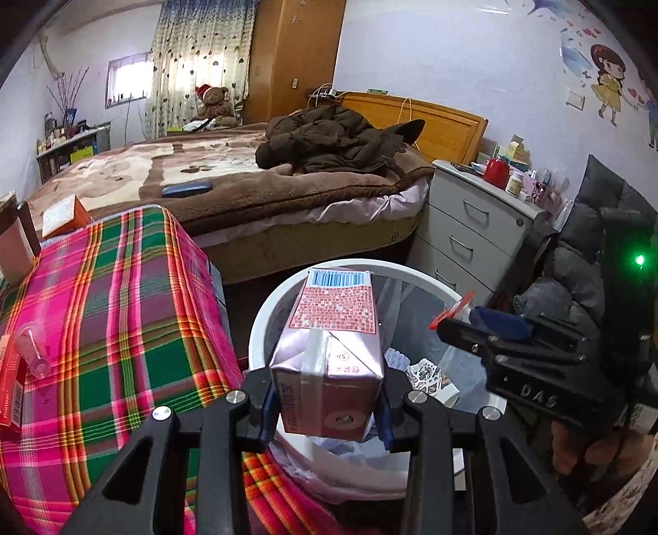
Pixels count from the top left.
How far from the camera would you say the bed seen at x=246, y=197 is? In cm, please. Looks like 54.4 cm.
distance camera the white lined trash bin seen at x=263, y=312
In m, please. About 0.212 m.
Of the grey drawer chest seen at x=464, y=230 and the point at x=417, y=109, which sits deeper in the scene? The point at x=417, y=109 is further away.
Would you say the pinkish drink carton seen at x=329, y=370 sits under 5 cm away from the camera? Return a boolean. False
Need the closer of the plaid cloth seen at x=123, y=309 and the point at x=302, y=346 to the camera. Should be the point at x=302, y=346.
